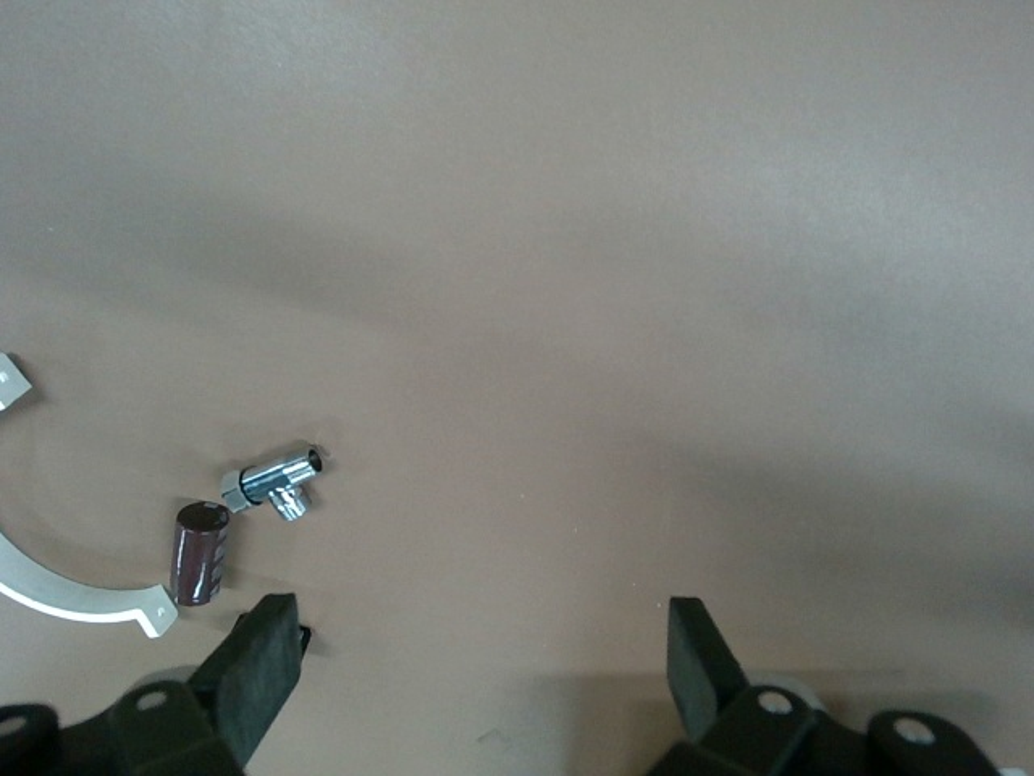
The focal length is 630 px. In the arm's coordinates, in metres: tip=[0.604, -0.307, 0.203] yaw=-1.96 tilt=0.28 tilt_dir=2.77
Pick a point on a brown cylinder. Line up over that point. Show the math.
Brown cylinder: at (199, 552)
Spot straight below the gripper: (501, 373)
Error right in the image ≈ -0.186 m
Error up in the image ≈ -0.104 m
Image right, in the arm's axes = (cos(yaw), sin(yaw)) = (cos(-1.96), sin(-1.96)) = (-0.379, -0.925)
Image up, in the arm's axes = (-sin(yaw), cos(yaw)) = (0.925, -0.379)
Move = error right * image right + error up * image up = -0.186 * (-0.379, -0.925) + (-0.104) * (0.925, -0.379) = (-0.026, 0.211) m
New position = tip + move = (0.604, -0.307) + (-0.026, 0.211) = (0.578, -0.096) m
Length of the move = sqrt((-0.026)^2 + 0.211^2) = 0.213 m
Lined up before moving (within 0.02 m)? 0.213 >= 0.02, so no
